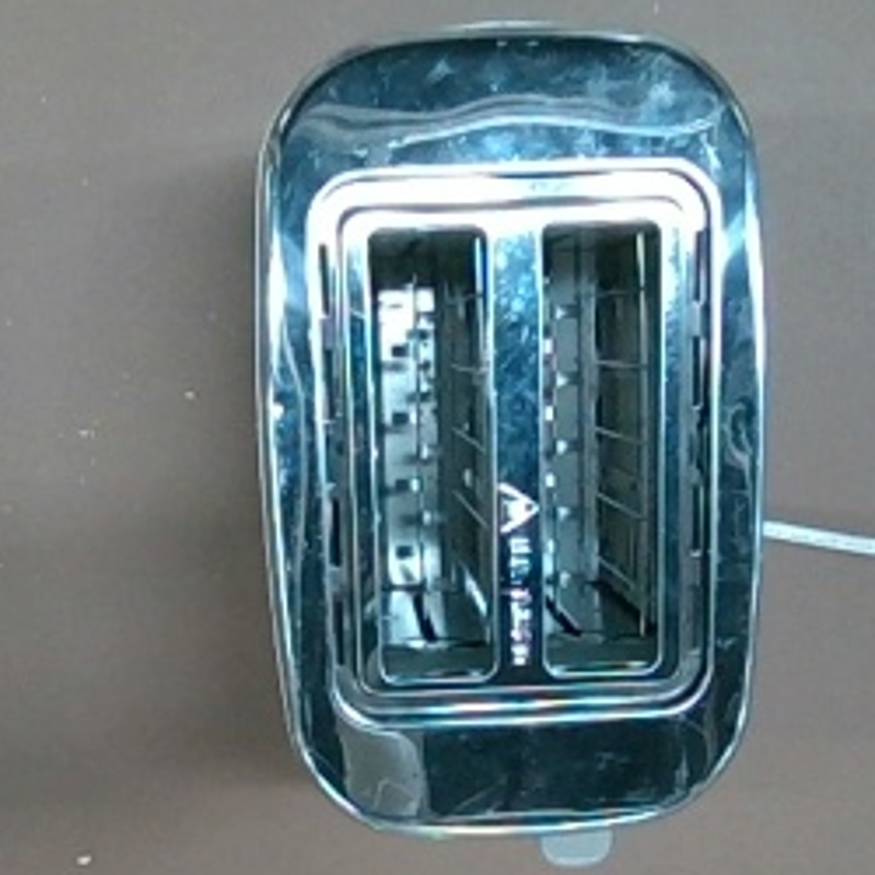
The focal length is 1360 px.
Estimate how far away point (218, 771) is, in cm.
61.8
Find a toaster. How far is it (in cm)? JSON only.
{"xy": [519, 435], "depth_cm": 41.1}
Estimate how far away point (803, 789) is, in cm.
62.7
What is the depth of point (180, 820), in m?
0.622
